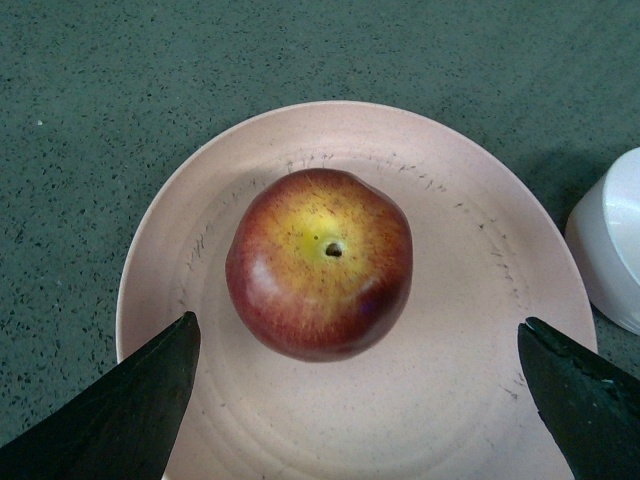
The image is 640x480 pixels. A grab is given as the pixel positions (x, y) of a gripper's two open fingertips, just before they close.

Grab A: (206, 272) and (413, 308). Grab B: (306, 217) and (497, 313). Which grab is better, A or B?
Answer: A

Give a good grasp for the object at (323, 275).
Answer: [[214, 230], [419, 320]]

